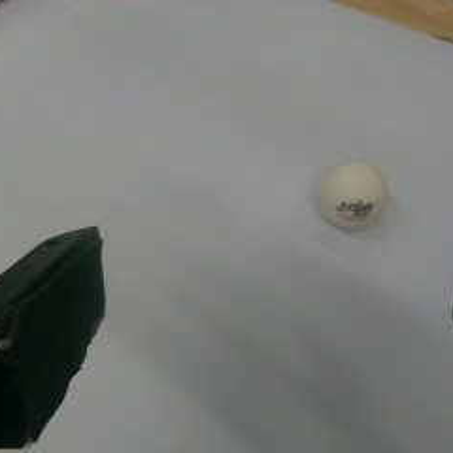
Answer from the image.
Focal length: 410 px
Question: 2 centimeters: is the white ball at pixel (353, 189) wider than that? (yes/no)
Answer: Yes.

